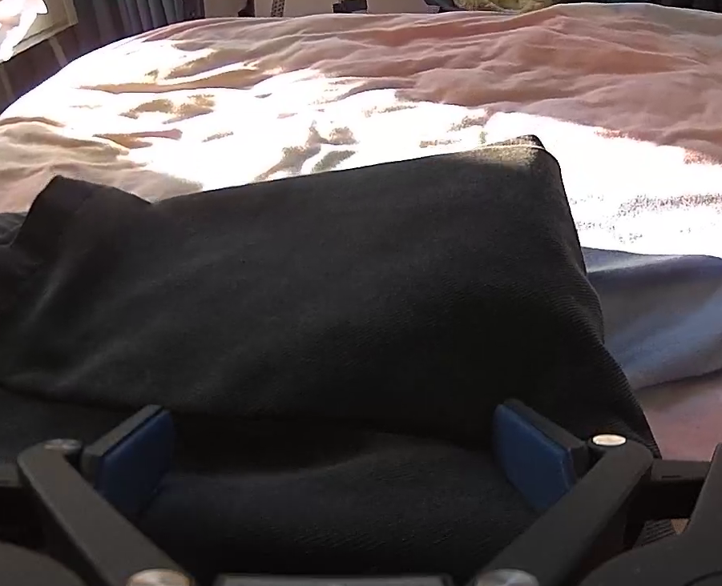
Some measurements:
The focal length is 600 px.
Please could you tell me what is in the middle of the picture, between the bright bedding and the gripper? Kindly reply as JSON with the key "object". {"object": "folded black fabric"}
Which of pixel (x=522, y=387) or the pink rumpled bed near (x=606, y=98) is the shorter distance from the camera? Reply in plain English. Should be pixel (x=522, y=387).
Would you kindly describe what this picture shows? A gripper with two fingers is held over dark folded fabric lying on a rumpled, sunlit bed cover.
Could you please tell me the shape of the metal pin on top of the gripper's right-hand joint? The metal pin has a round top.
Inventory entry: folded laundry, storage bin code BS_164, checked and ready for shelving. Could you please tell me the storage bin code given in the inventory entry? The storage bin code is BS_164.
